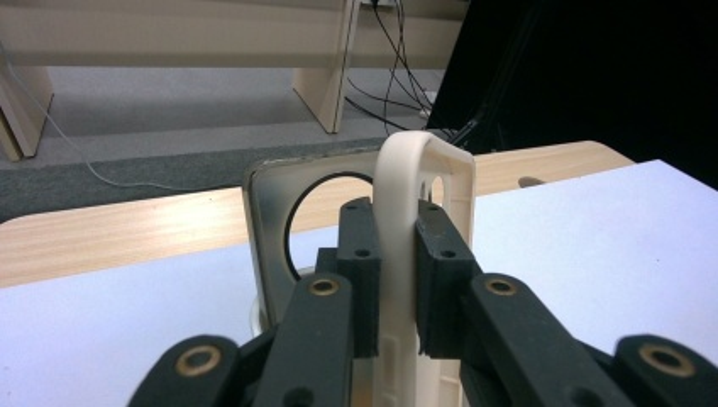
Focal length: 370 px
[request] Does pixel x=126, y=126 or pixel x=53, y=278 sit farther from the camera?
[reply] Pixel x=126, y=126.
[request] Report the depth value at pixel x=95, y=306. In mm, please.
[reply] 229mm.
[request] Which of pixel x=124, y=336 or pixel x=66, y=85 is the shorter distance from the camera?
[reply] Pixel x=124, y=336.
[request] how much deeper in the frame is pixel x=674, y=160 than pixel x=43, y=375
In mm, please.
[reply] 804mm.
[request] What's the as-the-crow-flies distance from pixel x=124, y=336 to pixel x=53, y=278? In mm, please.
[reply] 94mm.
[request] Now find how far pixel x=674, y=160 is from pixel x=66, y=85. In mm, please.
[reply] 2421mm.
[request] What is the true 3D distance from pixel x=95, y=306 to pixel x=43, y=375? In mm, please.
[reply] 44mm.
